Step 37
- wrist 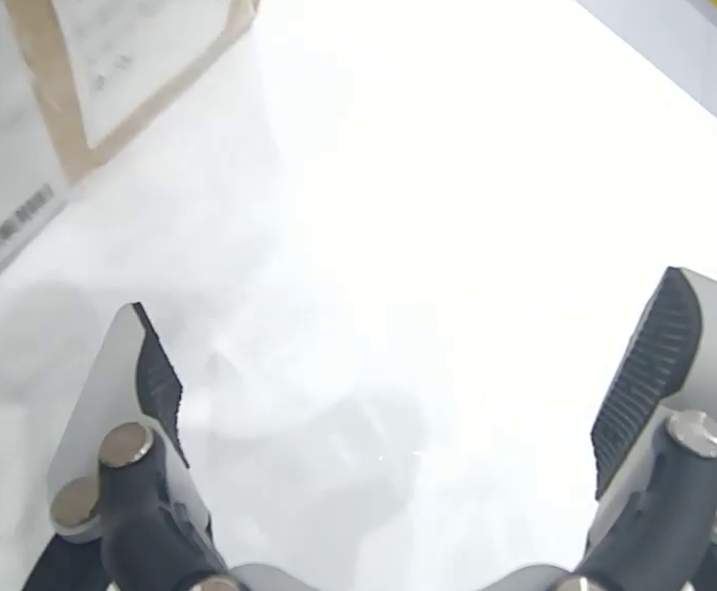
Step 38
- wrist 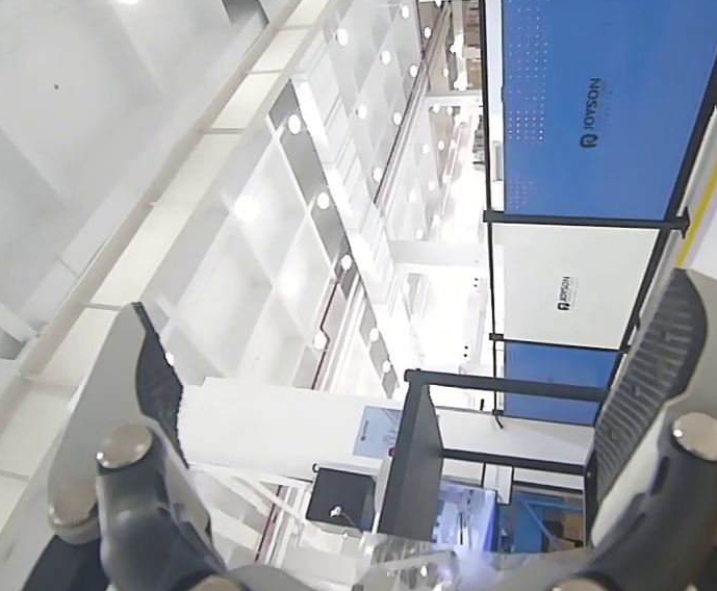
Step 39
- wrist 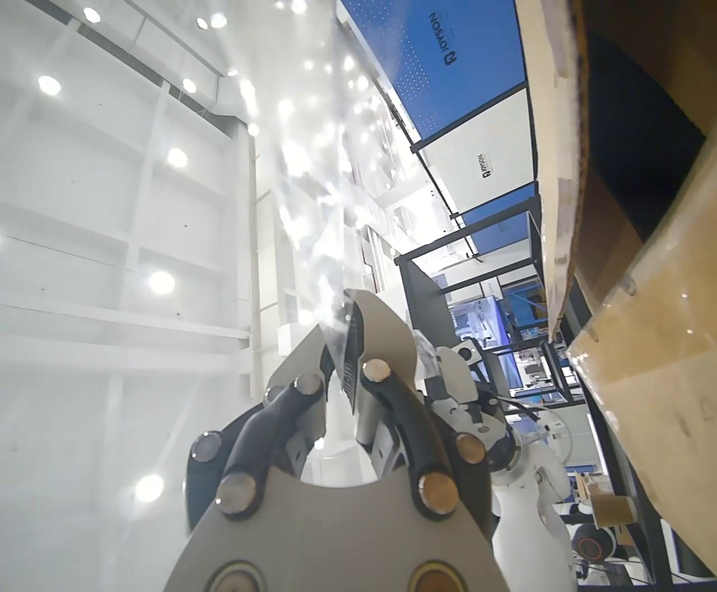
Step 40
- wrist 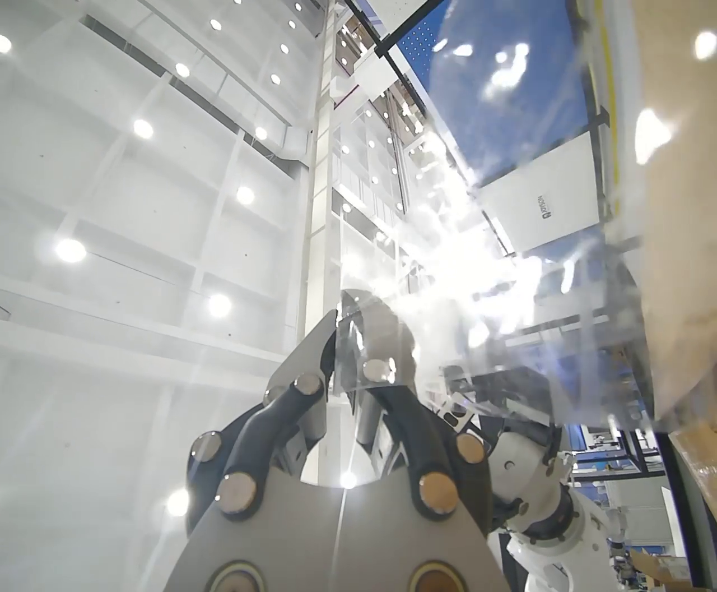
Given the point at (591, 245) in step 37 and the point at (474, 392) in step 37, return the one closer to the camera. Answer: Of the two, the point at (591, 245) in step 37 and the point at (474, 392) in step 37, the one nearest the camera is the point at (474, 392) in step 37.
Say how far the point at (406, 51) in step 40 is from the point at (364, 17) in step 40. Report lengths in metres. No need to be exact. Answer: The direct distance between the point at (406, 51) in step 40 and the point at (364, 17) in step 40 works out to 0.32 m.
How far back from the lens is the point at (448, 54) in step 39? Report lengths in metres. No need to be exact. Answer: The distance between the lens and the point at (448, 54) in step 39 is 1.76 m.
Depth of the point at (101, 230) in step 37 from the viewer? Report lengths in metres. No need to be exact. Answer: From the lens, the point at (101, 230) in step 37 is about 0.19 m away.
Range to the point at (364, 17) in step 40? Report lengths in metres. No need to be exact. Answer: The point at (364, 17) in step 40 has a depth from the camera of 1.48 m.
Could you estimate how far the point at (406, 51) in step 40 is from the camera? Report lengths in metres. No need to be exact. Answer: The scene depth at the point at (406, 51) in step 40 is 1.60 m.
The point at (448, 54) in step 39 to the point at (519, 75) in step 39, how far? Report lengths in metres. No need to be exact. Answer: As the crow flies, the point at (448, 54) in step 39 to the point at (519, 75) in step 39 is 0.62 m.
